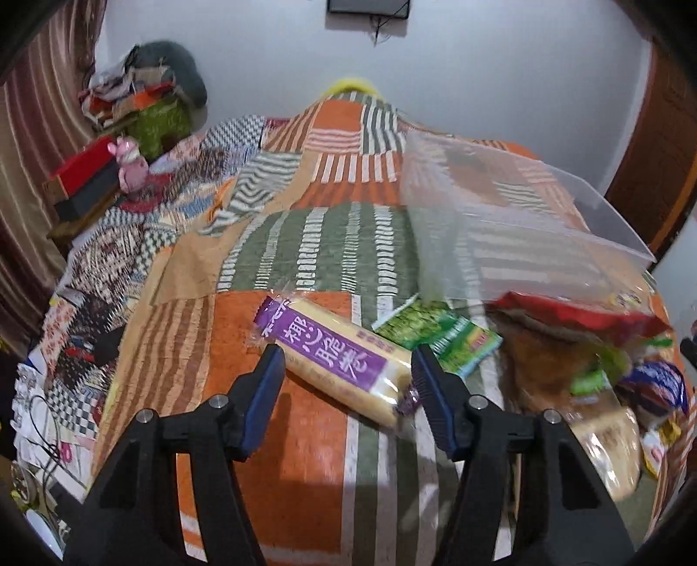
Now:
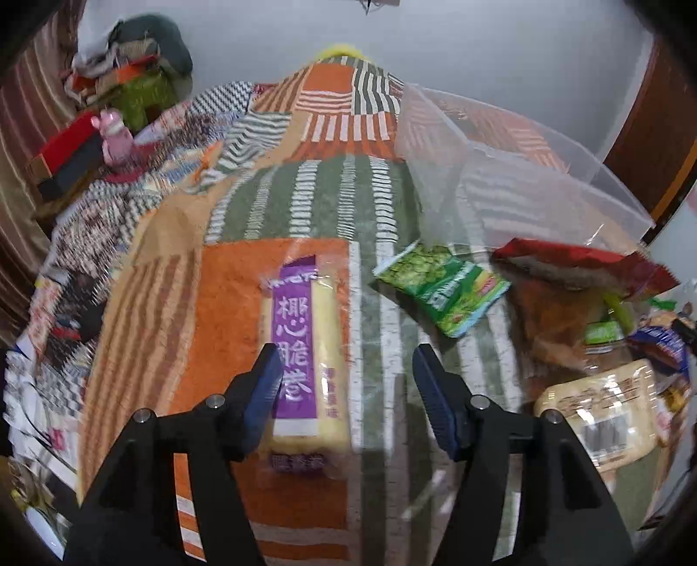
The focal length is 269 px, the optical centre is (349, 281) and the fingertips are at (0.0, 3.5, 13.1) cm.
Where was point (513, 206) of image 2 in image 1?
[512, 253]
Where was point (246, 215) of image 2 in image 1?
[256, 266]
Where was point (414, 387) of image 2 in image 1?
[407, 427]
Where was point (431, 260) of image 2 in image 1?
[426, 316]
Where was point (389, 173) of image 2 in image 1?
[392, 224]
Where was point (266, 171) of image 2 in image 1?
[276, 218]
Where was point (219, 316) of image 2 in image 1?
[231, 359]
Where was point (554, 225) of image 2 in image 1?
[551, 274]
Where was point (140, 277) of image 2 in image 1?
[158, 317]
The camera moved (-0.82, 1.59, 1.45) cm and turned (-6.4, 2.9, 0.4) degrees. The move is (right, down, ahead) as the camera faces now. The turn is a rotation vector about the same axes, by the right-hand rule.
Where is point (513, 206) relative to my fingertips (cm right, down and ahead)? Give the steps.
In image 1: (512, 253)
Lens distortion: too large to triangulate
Depth ≈ 14.4 cm
Right of the camera ≈ 10.5 cm
Down from the camera ≈ -4.9 cm
From the fingertips = (right, down, depth) - fingertips = (10.5, -4.9, 14.4) - (0.0, 3.5, 13.1) = (10.5, -8.4, 1.3) cm
Would closing now pinch that exact spot? no
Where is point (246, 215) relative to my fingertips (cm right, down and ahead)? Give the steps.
In image 1: (256, 266)
Lens distortion: too large to triangulate
Depth ≈ 19.7 cm
Right of the camera ≈ -8.2 cm
Down from the camera ≈ -5.3 cm
From the fingertips = (right, down, depth) - fingertips = (-8.2, -5.3, 19.7) - (0.0, 3.5, 13.1) = (-8.2, -8.8, 6.6) cm
Would closing now pinch that exact spot? no
